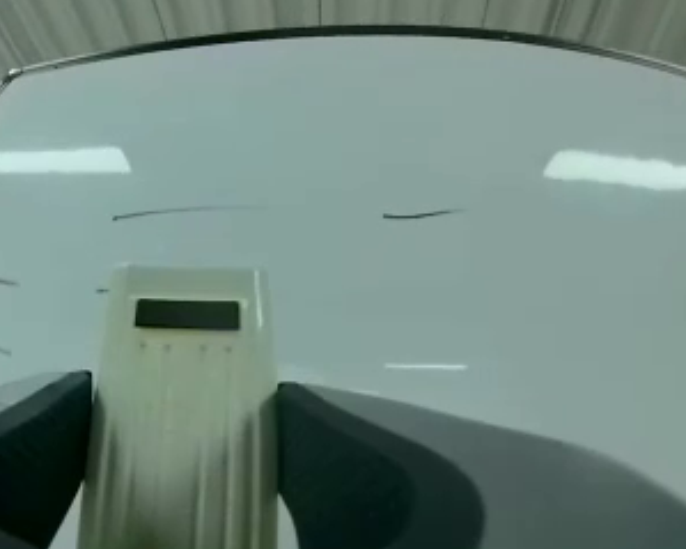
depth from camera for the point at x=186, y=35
~109 centimeters.
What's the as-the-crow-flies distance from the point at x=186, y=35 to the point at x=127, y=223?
~136 centimeters.
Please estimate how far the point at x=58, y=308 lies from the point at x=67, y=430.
~13 centimeters.
